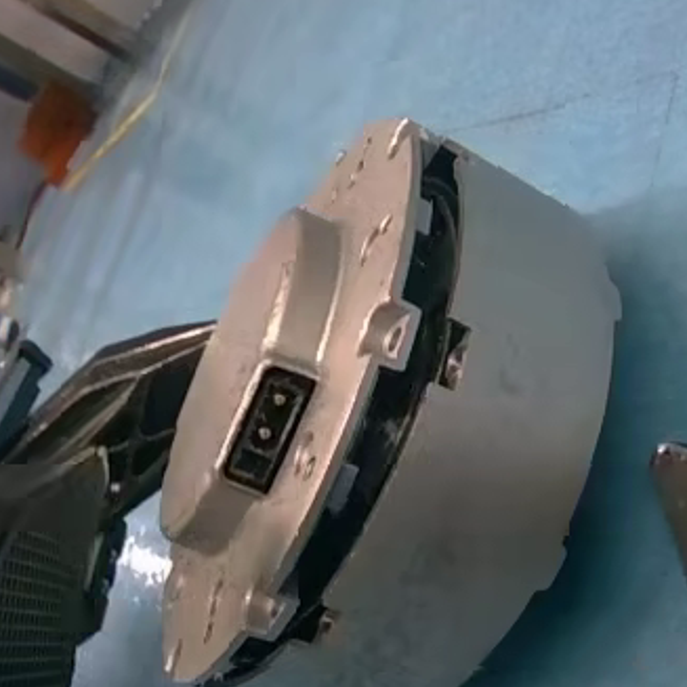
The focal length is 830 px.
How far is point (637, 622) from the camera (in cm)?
11.6
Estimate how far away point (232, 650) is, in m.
0.107
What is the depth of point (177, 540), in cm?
13.0
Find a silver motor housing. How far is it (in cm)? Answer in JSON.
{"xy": [465, 492], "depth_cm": 10.5}
